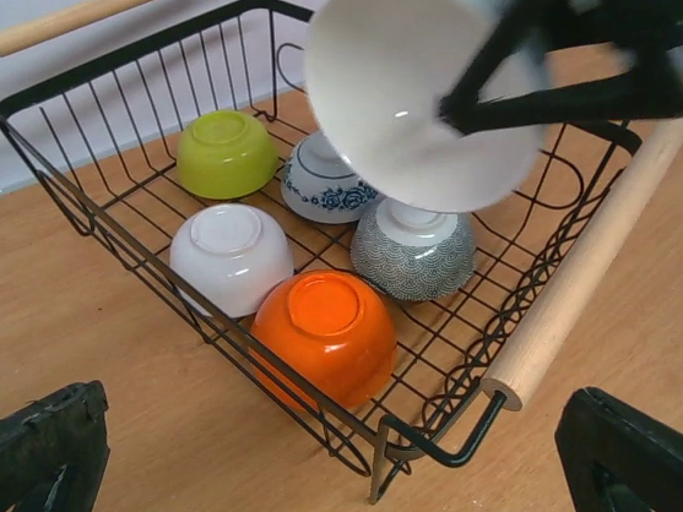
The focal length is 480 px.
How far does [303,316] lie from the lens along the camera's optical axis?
343 mm

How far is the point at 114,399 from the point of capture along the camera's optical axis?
0.384 meters

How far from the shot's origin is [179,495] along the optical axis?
34.0cm

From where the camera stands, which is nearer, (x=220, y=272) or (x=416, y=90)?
(x=416, y=90)

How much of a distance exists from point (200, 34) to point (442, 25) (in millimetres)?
444

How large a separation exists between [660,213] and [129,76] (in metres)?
0.606

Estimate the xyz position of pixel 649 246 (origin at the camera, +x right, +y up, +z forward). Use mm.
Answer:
(309, 9, 485)

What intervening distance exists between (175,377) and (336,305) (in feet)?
0.512

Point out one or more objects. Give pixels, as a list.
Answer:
- black wire dish rack (113, 228)

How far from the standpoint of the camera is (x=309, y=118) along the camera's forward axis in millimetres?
626

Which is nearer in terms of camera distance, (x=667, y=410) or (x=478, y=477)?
(x=478, y=477)

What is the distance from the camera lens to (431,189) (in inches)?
10.48

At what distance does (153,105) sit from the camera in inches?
22.78

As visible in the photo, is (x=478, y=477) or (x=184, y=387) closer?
(x=478, y=477)

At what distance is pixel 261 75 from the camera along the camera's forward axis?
2.130 feet

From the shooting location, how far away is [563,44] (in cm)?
18.4

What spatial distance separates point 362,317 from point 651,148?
207 millimetres

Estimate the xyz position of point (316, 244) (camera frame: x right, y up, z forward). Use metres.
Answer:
(-0.025, 0.012, 0.479)
